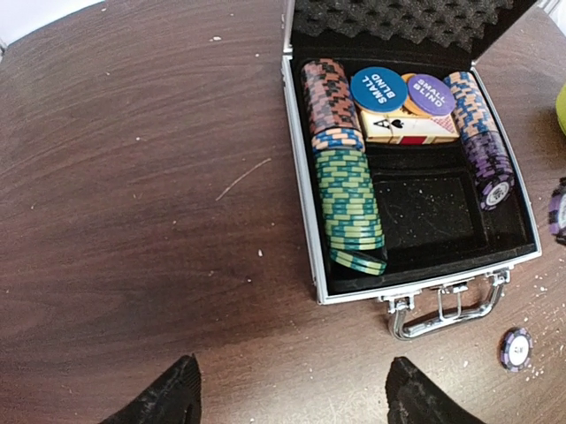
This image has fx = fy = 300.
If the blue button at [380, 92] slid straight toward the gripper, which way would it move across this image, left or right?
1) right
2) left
2)
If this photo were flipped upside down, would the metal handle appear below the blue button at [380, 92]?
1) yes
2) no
2)
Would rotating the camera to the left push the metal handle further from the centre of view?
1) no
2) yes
2)
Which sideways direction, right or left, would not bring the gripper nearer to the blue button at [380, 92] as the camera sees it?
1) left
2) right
1)
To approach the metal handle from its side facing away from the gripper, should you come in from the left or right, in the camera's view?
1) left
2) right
2)
